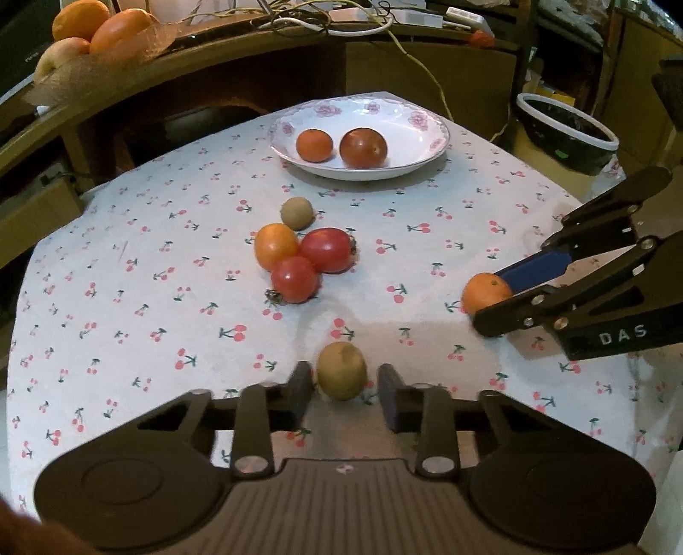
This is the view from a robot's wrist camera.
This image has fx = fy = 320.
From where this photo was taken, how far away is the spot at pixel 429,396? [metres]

About 0.096 metres

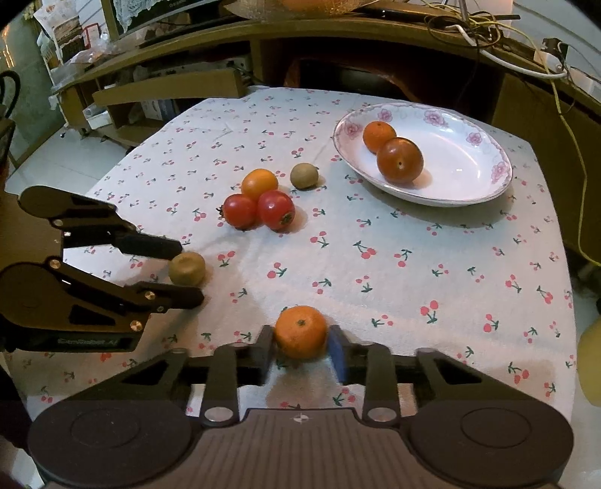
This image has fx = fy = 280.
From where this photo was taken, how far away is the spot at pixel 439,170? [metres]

About 0.243 metres

